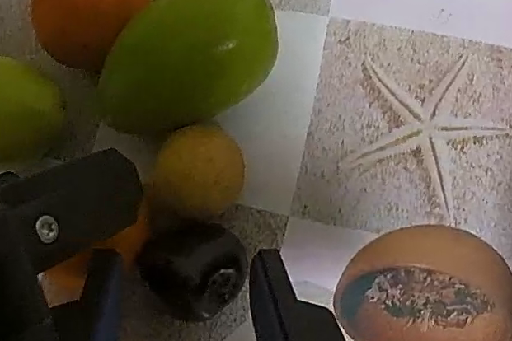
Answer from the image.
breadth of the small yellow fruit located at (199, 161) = 0.9 inches
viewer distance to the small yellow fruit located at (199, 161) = 5.1 inches
